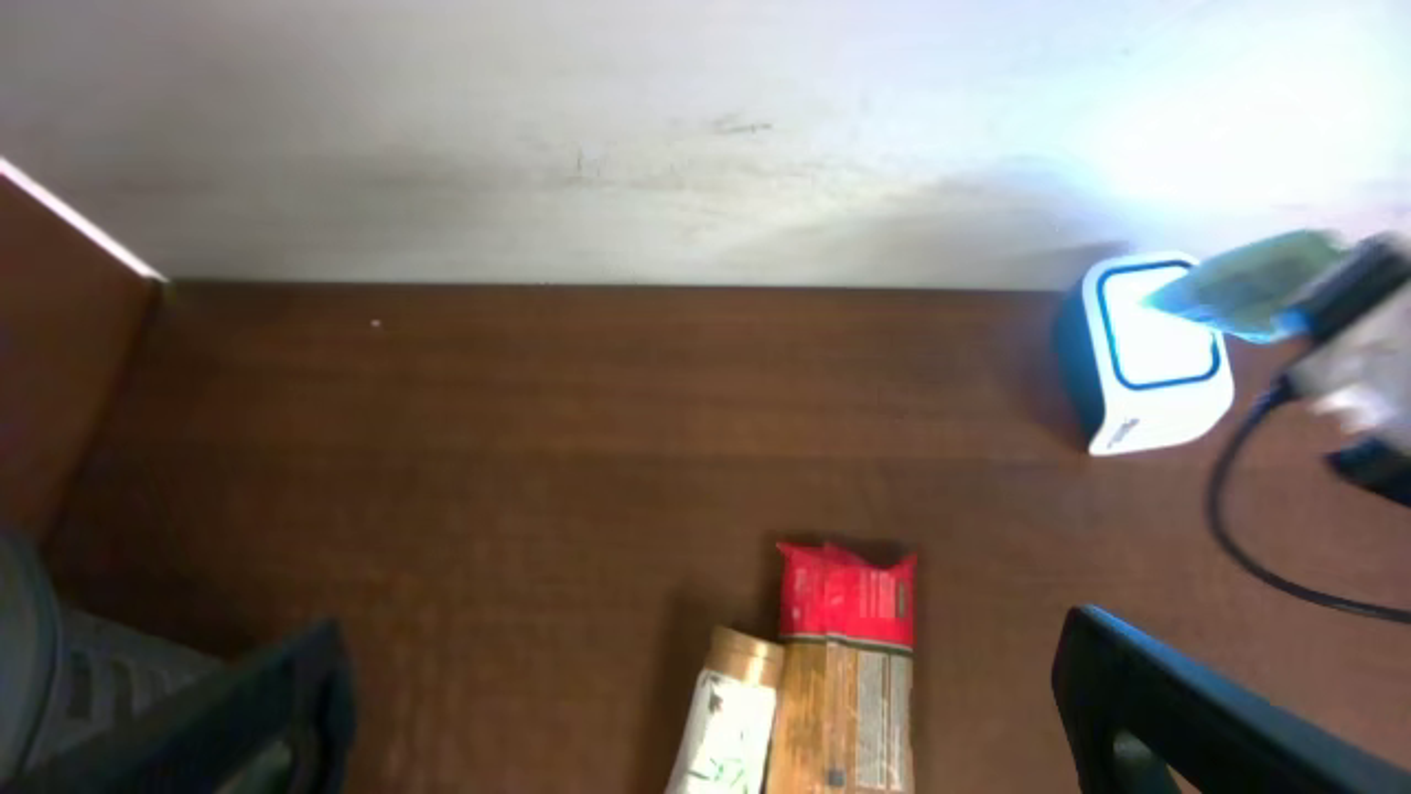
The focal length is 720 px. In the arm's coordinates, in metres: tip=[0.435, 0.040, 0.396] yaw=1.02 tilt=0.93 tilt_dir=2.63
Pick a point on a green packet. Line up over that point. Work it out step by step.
Green packet: at (1231, 296)
Spot straight below the gripper: (733, 741)
Offset right in the image ≈ 0.274 m
Offset up in the image ≈ 0.217 m
Image right, in the arm's axes = (cos(yaw), sin(yaw)) = (cos(1.02), sin(1.02)) = (0.523, 0.852)
Image up, in the arm's axes = (-sin(yaw), cos(yaw)) = (-0.852, 0.523)
Move = offset right × image right + offset up × image up = 0.274 × (0.523, 0.852) + 0.217 × (-0.852, 0.523) = (-0.042, 0.347) m
New position = tip + move = (0.435, 0.040) + (-0.042, 0.347) = (0.393, 0.387) m
Distance to move = √((-0.042)² + 0.347²) = 0.350 m
Lined up before moving (within 0.02 m)? 0.350 ≥ 0.02, so no
